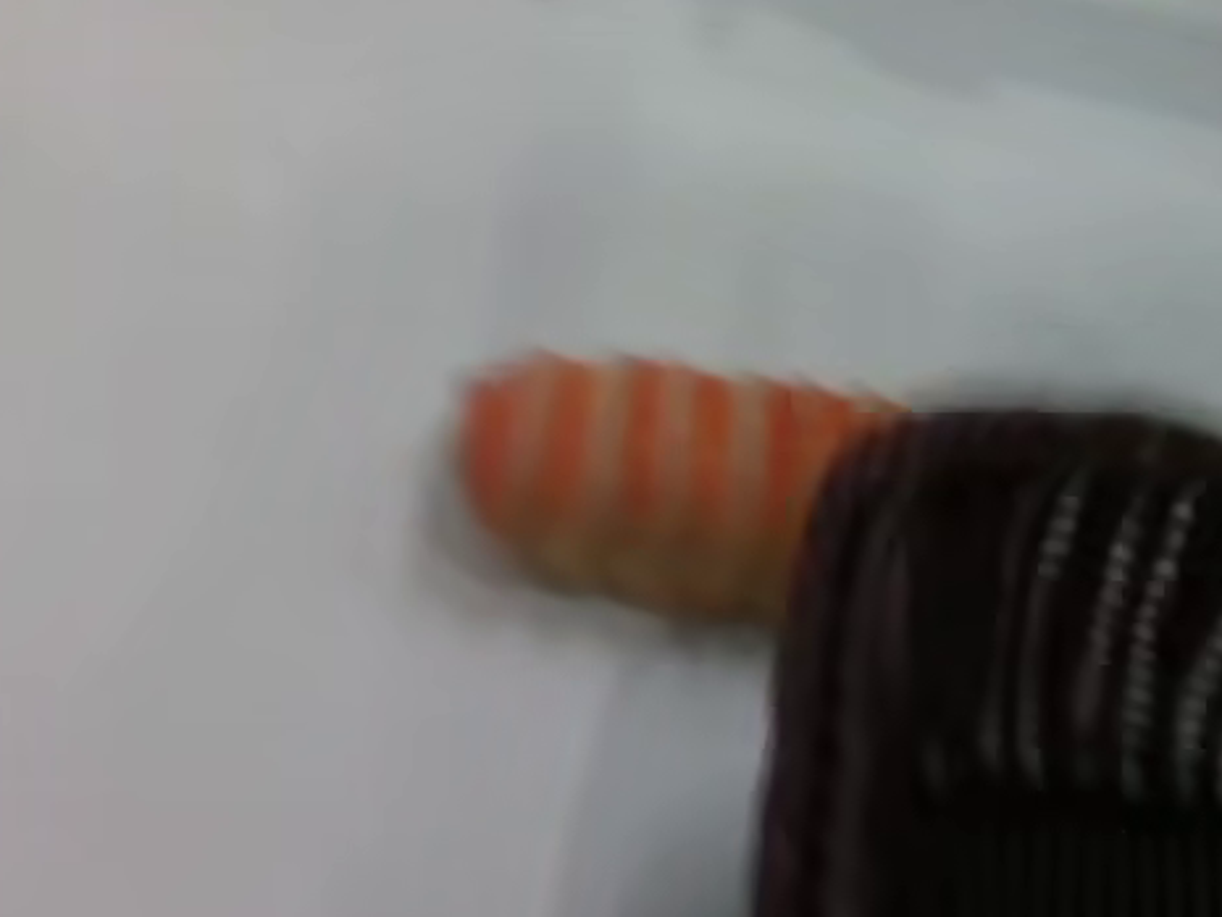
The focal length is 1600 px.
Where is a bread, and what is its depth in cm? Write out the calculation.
Pixel: (660, 479)
Opposite edges: (645, 604), (685, 369)
Apparent size = √((685 - 645)² + (604 - 369)²) = 238 px
True size ≈ 7.3 cm
Depth = focal length × true size / apparent size = 1600 × 7.3 / 238 = 49.1 cm
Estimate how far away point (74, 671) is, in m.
0.462
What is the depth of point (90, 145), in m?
0.612
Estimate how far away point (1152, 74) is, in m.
0.667
